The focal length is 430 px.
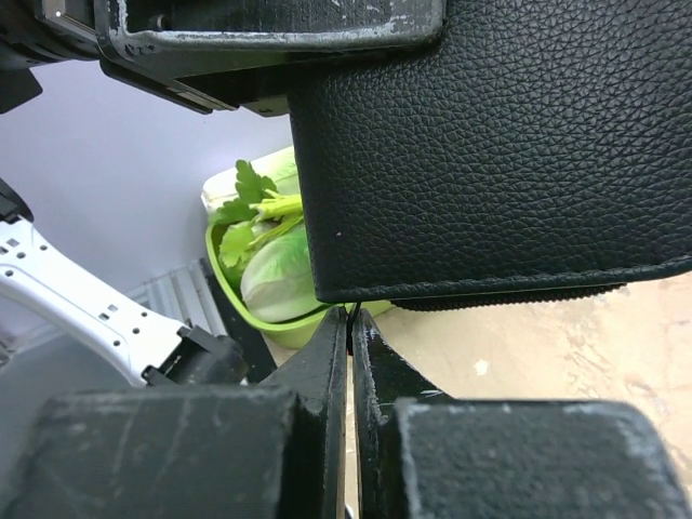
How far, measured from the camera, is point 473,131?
0.105m

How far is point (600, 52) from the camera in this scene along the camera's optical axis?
0.312 feet

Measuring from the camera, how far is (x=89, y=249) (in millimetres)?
604

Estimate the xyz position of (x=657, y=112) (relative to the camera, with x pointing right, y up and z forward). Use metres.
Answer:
(0.067, 0.034, 0.092)

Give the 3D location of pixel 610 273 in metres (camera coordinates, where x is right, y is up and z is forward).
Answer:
(0.059, -0.002, 0.097)

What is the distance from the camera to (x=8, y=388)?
0.555 meters

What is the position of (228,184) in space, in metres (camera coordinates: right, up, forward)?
(-0.175, 0.114, 0.590)

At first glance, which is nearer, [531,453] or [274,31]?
[531,453]

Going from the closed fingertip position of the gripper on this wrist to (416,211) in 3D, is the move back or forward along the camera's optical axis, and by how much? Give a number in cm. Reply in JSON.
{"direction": "back", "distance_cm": 3.9}

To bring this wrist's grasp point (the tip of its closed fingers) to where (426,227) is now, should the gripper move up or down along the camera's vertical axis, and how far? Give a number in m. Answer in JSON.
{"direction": "up", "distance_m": 0.028}

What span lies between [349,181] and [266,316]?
1.338ft

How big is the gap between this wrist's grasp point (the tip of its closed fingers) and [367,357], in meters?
0.054

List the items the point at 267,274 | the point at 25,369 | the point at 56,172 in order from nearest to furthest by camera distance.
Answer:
the point at 267,274 → the point at 56,172 → the point at 25,369

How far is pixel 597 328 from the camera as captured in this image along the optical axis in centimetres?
53.4

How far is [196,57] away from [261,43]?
2.0cm

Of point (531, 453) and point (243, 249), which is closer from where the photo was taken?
point (531, 453)

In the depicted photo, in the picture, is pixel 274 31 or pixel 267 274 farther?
pixel 267 274

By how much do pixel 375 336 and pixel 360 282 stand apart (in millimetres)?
15

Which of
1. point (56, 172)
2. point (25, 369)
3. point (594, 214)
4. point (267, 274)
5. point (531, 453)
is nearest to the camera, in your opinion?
point (531, 453)

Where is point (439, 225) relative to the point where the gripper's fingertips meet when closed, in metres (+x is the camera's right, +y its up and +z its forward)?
(0.023, 0.028, -0.041)

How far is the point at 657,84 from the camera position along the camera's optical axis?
0.092m

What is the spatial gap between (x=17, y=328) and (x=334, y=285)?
0.687 meters

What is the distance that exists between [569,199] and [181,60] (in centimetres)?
10.6

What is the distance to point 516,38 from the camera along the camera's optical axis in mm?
100

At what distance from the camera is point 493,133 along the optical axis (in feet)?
0.339

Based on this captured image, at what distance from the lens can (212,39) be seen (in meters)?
0.105

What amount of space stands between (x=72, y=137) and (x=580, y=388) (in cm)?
66.9
